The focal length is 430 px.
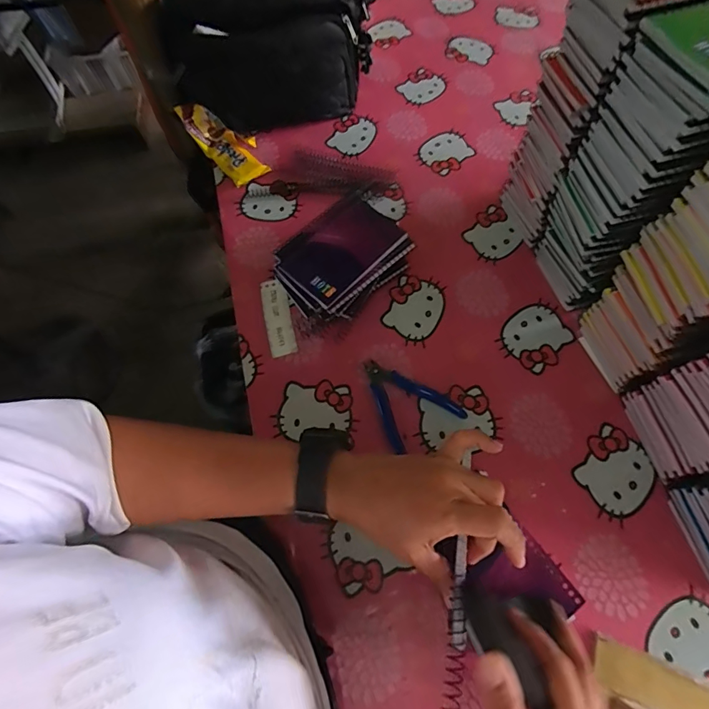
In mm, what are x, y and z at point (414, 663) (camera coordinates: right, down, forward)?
(53, 268, 384)

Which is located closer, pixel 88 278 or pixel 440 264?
pixel 440 264

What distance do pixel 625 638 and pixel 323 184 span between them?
0.61 meters

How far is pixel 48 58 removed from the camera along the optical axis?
1.77 metres

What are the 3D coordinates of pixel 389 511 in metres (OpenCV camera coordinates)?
(0.025, 0.106, 0.297)

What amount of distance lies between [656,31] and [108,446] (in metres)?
0.48

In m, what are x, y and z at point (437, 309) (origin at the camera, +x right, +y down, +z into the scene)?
(0.104, -0.056, 0.519)

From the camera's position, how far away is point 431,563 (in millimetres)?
305

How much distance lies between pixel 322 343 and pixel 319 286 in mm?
72

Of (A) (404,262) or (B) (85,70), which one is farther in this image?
(B) (85,70)

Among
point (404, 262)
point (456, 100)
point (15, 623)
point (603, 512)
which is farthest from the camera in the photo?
point (456, 100)

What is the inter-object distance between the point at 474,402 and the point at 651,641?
0.25 meters

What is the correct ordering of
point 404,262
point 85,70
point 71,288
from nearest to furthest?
point 404,262
point 71,288
point 85,70

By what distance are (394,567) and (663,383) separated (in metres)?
0.30

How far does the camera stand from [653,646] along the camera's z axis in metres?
0.37

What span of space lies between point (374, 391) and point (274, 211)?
30.1 centimetres

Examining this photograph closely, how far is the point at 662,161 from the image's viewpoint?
302mm

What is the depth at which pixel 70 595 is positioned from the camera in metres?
0.19

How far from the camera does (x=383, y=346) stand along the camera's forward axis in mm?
502

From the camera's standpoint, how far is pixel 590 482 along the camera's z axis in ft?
1.41

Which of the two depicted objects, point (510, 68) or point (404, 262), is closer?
point (404, 262)

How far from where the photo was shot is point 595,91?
14.39 inches

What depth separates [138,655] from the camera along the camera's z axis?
0.615 feet
